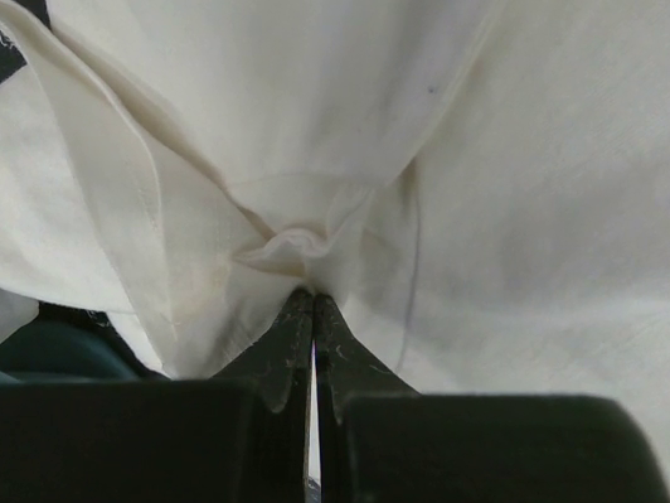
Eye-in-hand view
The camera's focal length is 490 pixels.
pixel (212, 66) camera distance - 12.5 centimetres.
depth to pixel (107, 289) - 17.8 centimetres.
pixel (341, 367) → pixel (212, 66) length - 8.4 centimetres.
